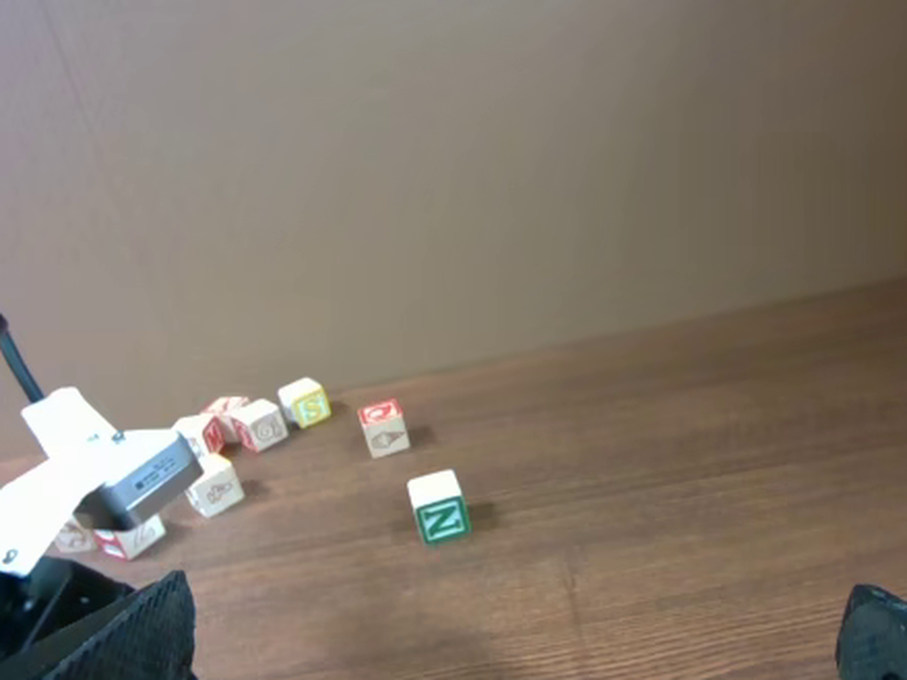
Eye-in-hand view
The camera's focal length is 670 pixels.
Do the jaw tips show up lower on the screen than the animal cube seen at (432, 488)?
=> Yes.
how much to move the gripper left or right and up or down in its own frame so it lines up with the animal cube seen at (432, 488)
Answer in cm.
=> It's 5.2 cm left and 16.3 cm down.
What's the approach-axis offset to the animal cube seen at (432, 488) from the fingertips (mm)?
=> About 269 mm.
